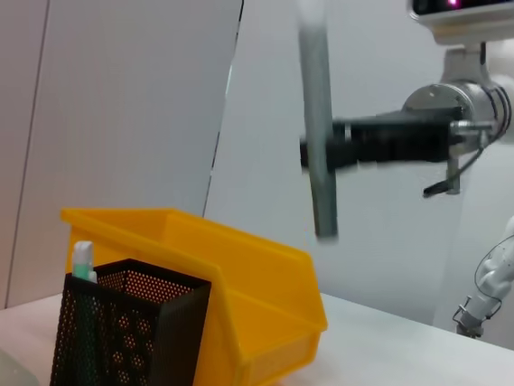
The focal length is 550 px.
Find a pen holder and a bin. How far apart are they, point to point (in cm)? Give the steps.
Pen holder: at (129, 336), depth ~ 34.0 cm
Bin: at (266, 323), depth ~ 52.5 cm
Difference in the image plane ~ 8.2 cm
Depth difference = 52.5 - 34.0 = 18.5 cm
Distance = sqrt(difference in the image plane**2 + depth difference**2) = sqrt(8.2**2 + 18.5**2) = 20.2 cm
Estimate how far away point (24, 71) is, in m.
0.50
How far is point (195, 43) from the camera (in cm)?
76.5
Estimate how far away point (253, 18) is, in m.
0.86
